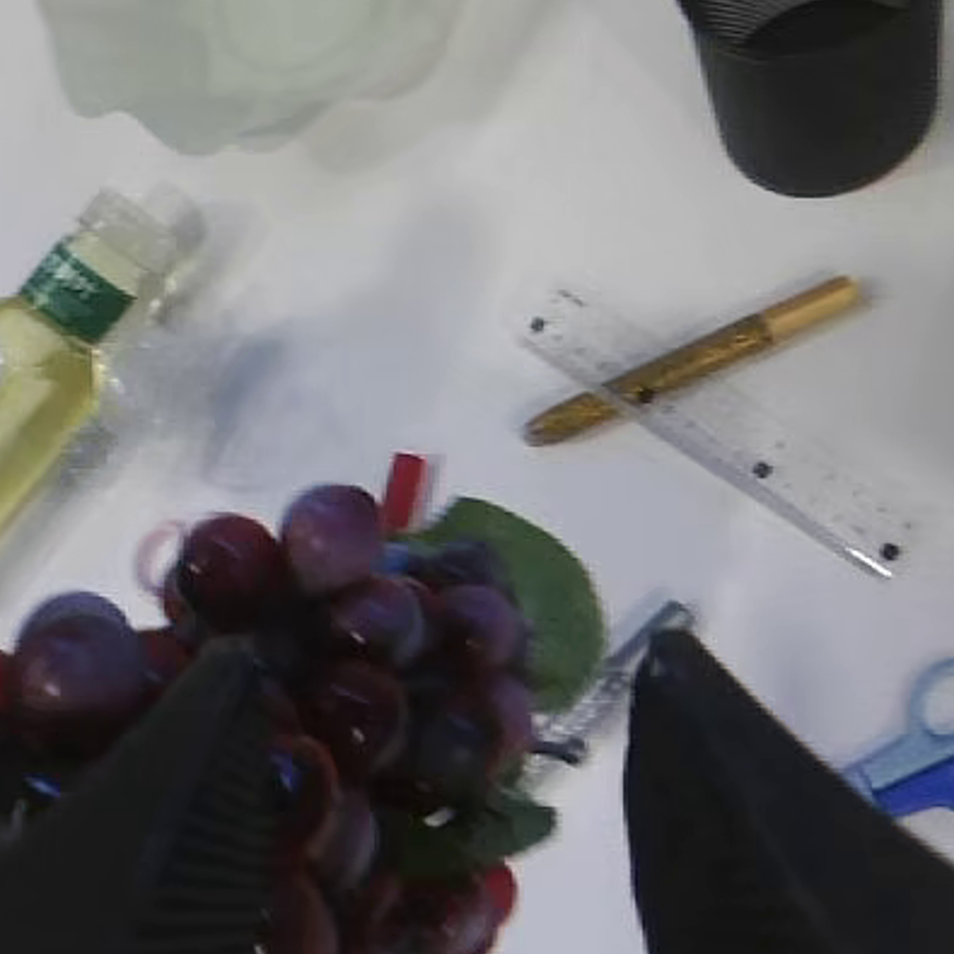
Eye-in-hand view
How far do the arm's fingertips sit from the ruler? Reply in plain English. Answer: Estimated at 0.325 m.
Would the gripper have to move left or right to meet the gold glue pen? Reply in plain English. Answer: My answer: right.
